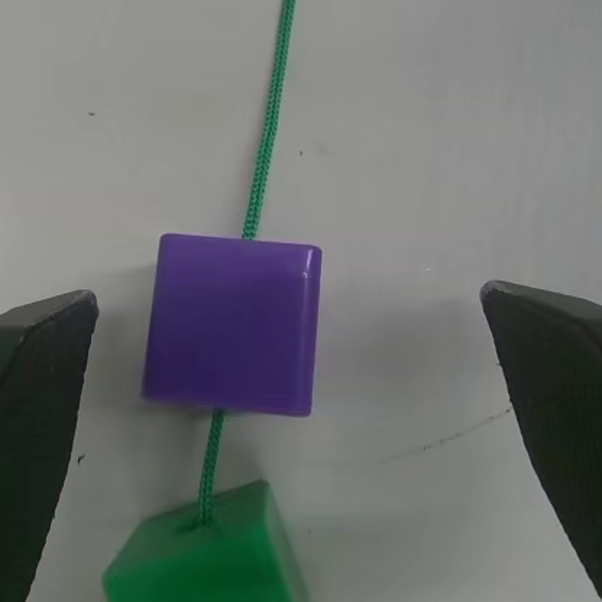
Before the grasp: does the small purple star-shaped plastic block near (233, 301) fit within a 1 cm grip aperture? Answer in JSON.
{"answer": false}
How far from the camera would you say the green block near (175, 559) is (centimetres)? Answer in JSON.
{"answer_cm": 8.7}
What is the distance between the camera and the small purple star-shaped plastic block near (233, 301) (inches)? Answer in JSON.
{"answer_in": 3.6}
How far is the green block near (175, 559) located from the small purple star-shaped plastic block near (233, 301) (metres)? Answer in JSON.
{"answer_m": 0.040}
